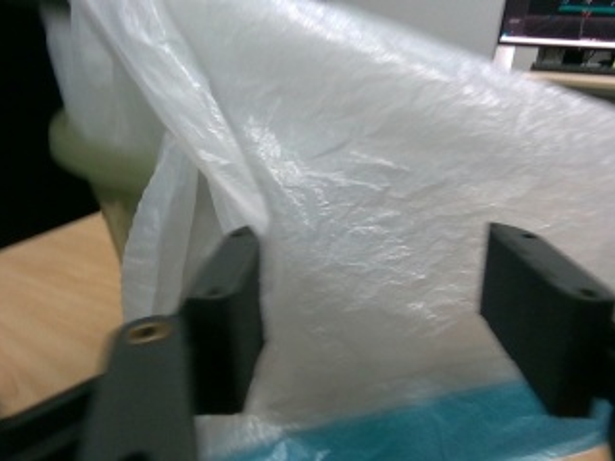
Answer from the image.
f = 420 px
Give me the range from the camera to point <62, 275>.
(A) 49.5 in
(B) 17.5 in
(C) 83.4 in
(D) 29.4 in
B
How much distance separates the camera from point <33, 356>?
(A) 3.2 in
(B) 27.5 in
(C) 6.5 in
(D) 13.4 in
D
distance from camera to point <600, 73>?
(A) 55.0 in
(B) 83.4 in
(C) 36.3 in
A
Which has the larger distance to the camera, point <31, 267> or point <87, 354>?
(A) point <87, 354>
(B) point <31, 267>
B
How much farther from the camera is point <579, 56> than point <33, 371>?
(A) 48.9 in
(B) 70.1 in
A
